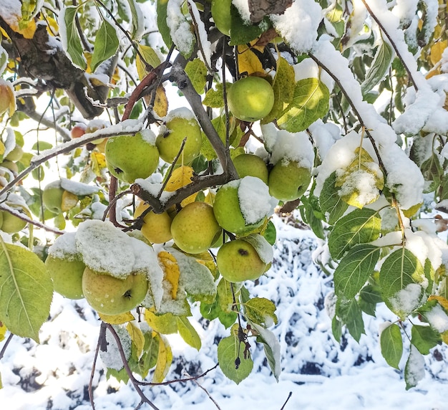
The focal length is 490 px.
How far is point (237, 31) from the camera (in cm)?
53.6
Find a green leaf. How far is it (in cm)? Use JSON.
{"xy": [402, 282], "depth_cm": 56.2}
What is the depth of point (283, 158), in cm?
68.7
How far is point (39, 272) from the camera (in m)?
0.512
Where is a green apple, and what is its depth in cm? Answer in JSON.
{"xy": [113, 292], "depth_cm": 52.7}
